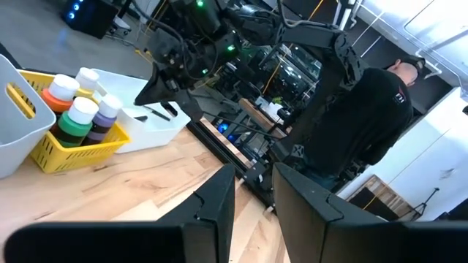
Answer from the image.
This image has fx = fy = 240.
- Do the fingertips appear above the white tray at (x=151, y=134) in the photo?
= no
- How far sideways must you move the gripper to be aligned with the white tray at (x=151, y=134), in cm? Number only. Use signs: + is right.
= -16.6
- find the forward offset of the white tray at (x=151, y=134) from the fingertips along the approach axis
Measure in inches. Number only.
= 12.4
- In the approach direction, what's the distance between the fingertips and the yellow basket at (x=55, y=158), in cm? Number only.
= 15.2
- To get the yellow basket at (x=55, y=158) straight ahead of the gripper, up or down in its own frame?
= down
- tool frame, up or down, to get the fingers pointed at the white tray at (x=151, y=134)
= down
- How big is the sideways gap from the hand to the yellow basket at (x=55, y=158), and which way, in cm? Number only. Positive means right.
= -22.2
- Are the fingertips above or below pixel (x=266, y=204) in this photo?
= above
